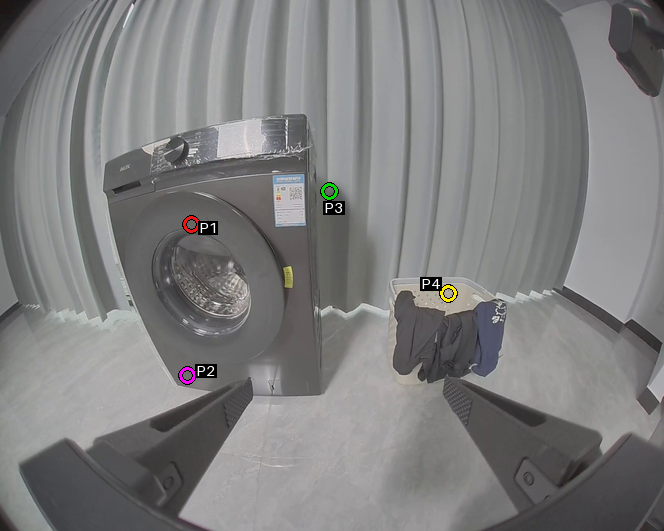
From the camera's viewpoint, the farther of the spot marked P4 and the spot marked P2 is the spot marked P4.
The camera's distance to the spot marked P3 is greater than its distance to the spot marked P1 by 0.581 m.
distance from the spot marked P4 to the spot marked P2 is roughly 1.098 m
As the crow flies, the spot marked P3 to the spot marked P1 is 0.707 m.
